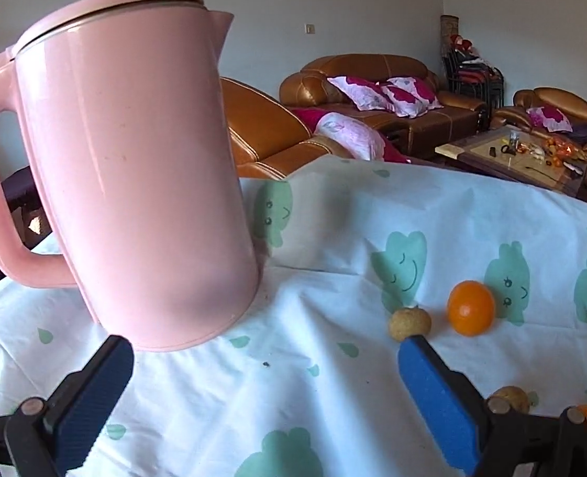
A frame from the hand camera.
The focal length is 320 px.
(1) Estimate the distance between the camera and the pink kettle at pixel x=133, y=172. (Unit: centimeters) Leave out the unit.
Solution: 14.1
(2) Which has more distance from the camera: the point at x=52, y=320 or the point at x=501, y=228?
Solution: point at x=501, y=228
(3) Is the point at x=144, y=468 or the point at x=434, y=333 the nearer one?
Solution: point at x=144, y=468
